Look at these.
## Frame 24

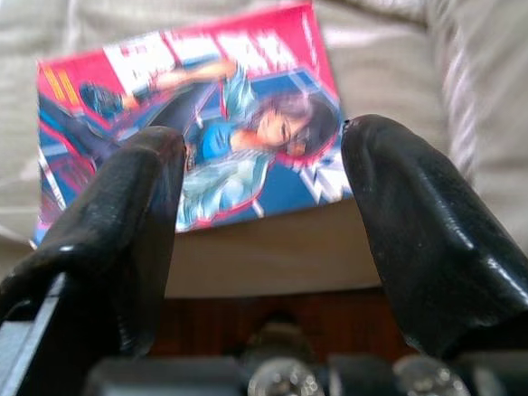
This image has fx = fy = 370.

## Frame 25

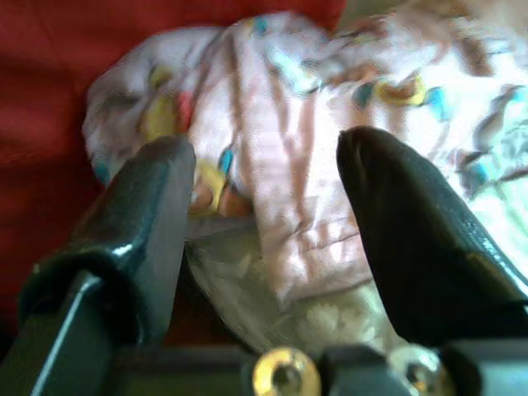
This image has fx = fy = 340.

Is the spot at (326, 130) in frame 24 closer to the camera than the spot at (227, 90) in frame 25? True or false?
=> True.
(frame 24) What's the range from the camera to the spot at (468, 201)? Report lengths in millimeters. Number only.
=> 61
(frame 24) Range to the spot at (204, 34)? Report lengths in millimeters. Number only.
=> 260
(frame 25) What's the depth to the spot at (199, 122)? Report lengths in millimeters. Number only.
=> 384
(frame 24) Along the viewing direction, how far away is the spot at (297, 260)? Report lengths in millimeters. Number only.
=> 246
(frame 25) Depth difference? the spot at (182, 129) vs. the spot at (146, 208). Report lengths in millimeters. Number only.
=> 336
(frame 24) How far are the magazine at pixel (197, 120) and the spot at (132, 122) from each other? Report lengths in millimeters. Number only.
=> 47
